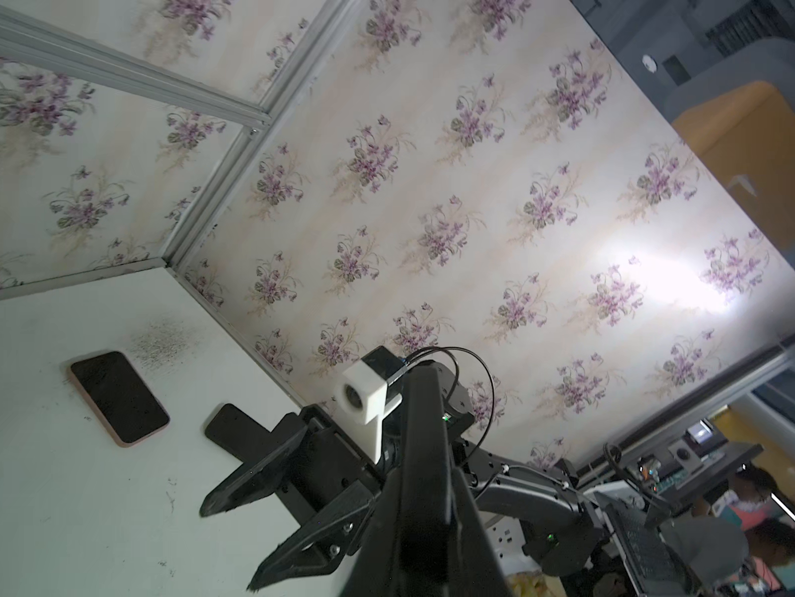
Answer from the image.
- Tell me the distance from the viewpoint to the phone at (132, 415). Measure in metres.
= 0.523
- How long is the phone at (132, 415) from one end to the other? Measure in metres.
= 0.148
